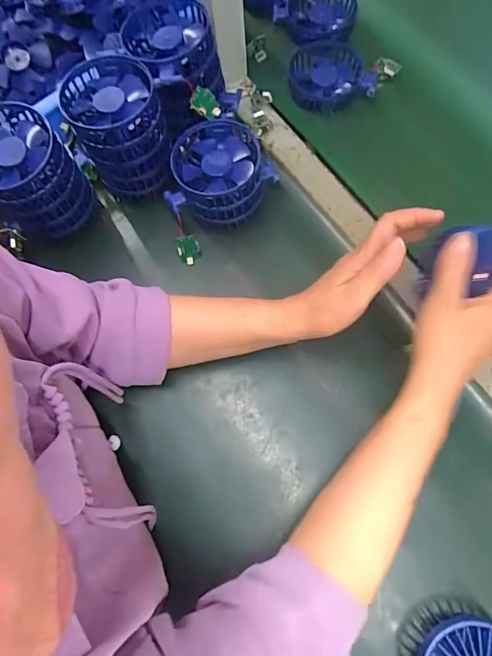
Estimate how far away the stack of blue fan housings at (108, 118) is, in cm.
49.3
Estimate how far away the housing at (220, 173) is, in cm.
49.4
